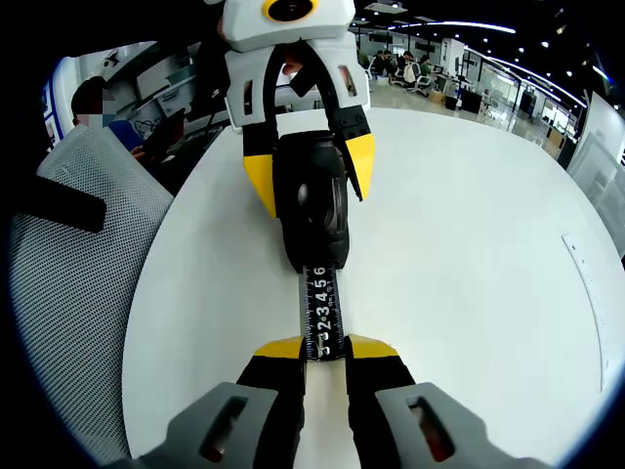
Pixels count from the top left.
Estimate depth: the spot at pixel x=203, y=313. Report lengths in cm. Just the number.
14

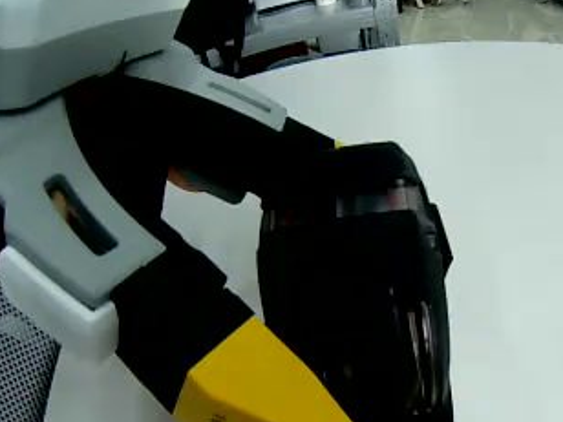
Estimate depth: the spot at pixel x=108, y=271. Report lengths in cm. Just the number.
7

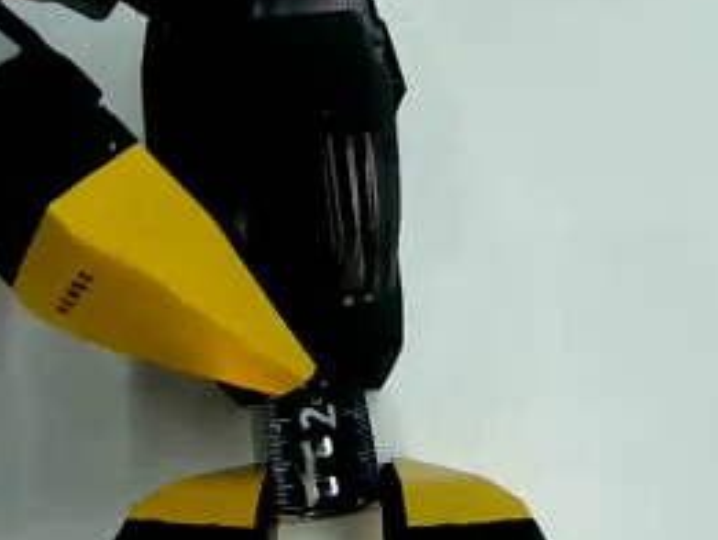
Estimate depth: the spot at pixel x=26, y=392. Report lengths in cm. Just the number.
14

